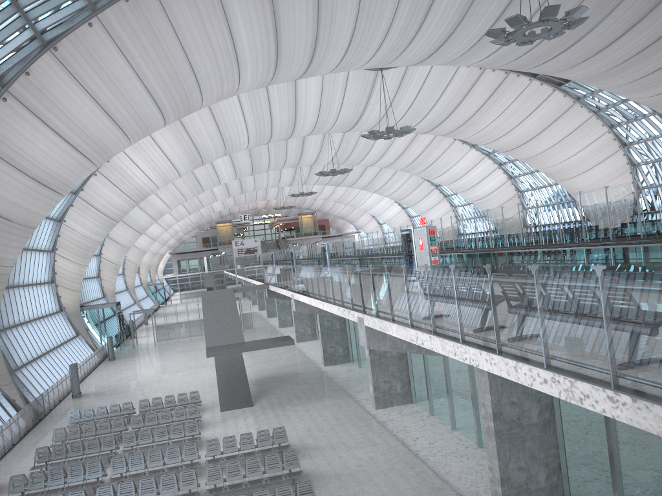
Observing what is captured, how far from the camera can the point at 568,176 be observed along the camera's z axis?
178ft

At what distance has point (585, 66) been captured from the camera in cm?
3504

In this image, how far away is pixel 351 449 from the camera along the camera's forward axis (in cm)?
1834

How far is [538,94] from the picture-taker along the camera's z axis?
4654cm

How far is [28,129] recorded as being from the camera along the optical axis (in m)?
23.3

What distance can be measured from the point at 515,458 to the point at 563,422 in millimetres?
1365

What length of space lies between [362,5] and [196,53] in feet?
25.9

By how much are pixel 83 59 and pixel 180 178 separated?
37.8m

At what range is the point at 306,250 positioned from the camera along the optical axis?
53918mm

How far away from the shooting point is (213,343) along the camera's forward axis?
977 inches

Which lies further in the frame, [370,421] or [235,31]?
[235,31]

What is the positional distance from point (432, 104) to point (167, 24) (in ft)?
93.2

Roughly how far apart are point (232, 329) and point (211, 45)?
12664 millimetres

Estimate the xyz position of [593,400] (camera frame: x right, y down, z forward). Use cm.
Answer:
(234, 136, 510)

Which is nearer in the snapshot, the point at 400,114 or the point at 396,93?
the point at 396,93

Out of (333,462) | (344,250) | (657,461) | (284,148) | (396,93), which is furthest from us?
(284,148)

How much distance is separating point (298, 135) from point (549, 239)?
1444 inches

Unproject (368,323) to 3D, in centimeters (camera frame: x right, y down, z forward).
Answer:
(79, 159, 1213)

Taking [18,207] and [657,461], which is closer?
[657,461]

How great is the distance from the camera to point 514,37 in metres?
23.5

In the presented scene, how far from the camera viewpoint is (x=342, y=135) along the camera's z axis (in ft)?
205

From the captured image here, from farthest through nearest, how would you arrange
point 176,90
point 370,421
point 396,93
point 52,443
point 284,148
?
point 284,148 → point 396,93 → point 176,90 → point 52,443 → point 370,421

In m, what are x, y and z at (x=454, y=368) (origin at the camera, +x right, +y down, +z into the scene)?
(4.05, 3.95, 18.76)
